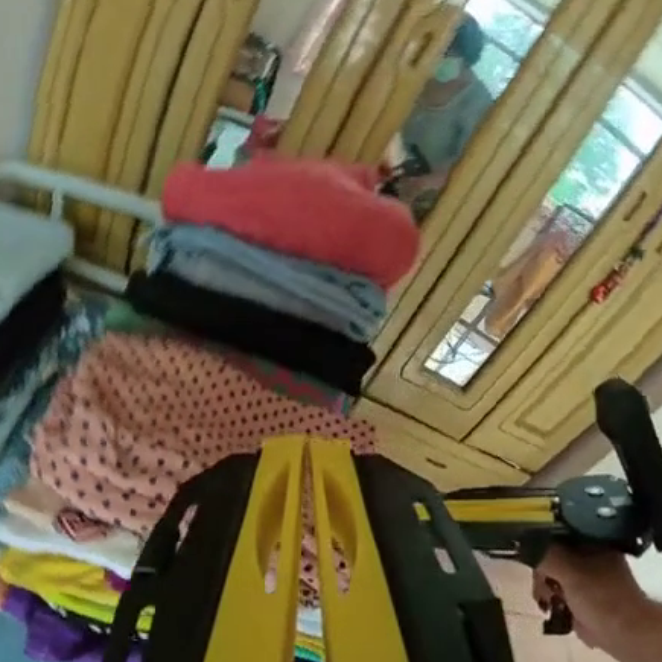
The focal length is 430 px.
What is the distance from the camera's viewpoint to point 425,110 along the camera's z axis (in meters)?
1.371

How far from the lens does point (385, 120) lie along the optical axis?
4.467ft

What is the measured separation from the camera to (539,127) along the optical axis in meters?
1.342

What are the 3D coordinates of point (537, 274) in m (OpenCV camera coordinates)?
(0.816, -0.259, 1.634)

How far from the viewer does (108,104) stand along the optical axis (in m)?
1.276

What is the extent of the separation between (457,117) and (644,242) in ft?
2.822

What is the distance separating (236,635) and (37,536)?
63.5 cm

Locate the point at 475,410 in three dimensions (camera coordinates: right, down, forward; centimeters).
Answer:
(67.8, 34.1, 191.5)

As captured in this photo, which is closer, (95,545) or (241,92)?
(95,545)

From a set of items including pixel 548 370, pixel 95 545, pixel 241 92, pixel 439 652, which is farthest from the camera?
pixel 548 370

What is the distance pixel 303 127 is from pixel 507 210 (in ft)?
2.466

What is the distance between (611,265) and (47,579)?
1.995m

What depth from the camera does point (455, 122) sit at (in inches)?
54.74

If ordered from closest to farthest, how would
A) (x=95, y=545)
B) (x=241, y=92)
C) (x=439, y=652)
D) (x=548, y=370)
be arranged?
(x=439, y=652)
(x=95, y=545)
(x=241, y=92)
(x=548, y=370)

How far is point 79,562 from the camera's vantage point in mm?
523

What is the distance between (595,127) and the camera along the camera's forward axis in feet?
4.373

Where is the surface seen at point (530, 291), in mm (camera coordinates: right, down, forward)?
(800, -193, 1668)

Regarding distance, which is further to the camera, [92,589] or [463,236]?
[463,236]

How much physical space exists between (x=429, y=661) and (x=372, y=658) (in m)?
0.010

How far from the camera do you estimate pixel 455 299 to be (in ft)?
5.484

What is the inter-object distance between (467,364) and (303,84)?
126.7cm

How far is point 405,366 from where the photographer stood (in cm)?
182.6
